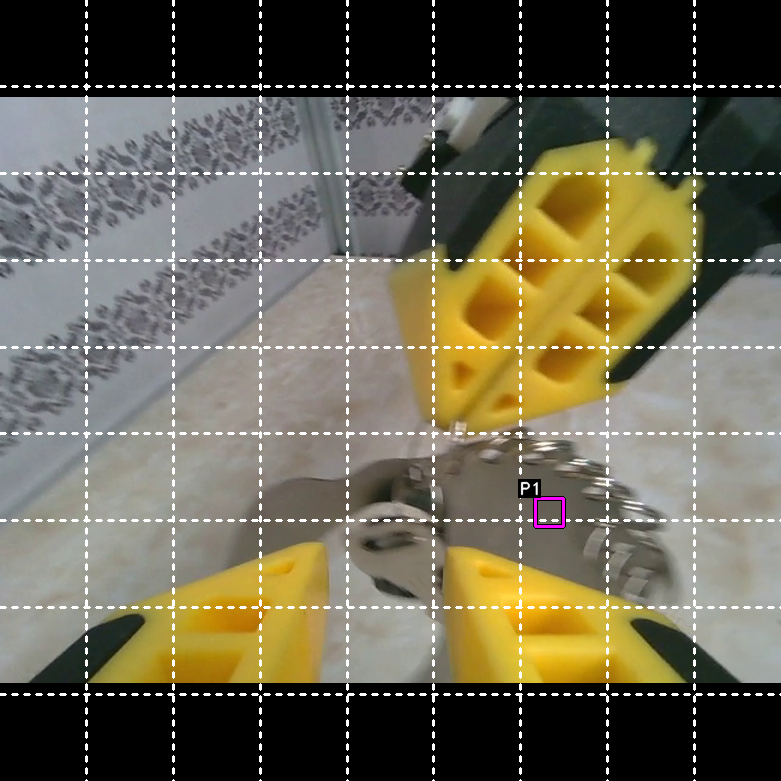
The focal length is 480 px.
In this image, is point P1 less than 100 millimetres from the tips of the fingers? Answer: yes
